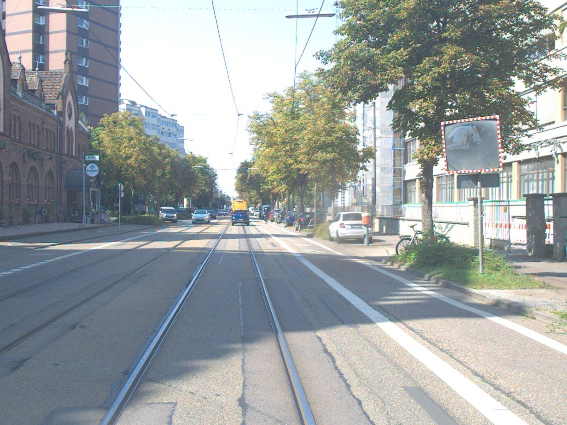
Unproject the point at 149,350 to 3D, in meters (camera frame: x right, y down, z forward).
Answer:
(-1.46, 1.44, 6.98)

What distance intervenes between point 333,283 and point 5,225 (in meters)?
28.8

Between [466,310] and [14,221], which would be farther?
[14,221]

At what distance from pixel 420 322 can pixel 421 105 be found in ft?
30.9

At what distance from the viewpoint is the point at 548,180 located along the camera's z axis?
39174mm

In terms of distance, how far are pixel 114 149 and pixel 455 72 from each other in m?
48.4

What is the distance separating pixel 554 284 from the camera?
1328 centimetres

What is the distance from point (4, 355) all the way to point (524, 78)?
14709 mm

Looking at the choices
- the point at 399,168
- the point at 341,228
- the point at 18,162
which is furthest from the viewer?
the point at 399,168

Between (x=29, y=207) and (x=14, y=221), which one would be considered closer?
(x=14, y=221)

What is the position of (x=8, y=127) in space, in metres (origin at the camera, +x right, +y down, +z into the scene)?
(-16.87, -4.97, 38.83)

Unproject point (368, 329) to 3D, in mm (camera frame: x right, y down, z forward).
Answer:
(1091, 1438, 8337)

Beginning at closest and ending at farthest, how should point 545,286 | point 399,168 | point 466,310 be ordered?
point 466,310
point 545,286
point 399,168

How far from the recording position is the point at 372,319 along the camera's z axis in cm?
911

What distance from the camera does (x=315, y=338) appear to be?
307 inches

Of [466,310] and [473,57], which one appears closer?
[466,310]

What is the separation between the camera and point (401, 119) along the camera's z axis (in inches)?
832

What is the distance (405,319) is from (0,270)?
1079cm

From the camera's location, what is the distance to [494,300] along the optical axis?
11403mm

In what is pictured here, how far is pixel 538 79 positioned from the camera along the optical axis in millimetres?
18349

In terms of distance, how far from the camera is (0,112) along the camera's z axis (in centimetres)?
3779

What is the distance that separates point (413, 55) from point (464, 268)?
252 inches

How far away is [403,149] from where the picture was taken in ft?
237
